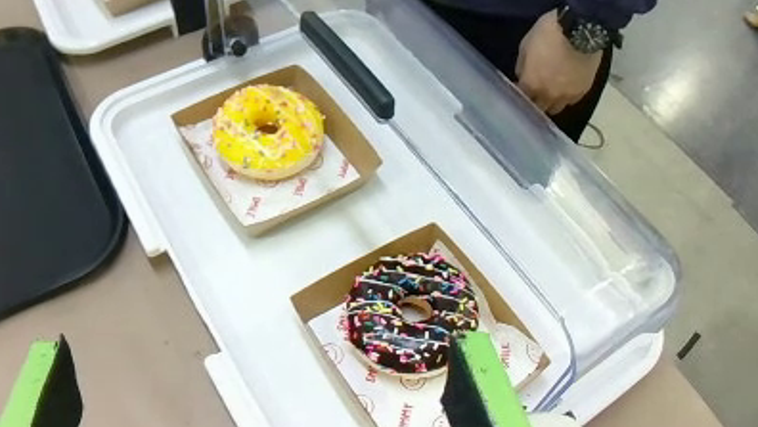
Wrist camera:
Input: Width of the donut at [401, 347] please. Give it in cm. Just the number.
Output: 9.2
Input: Out of the donut at [401, 347] and the shallow square brown cardboard tray at [349, 138], which one is the farther away?
Output: shallow square brown cardboard tray
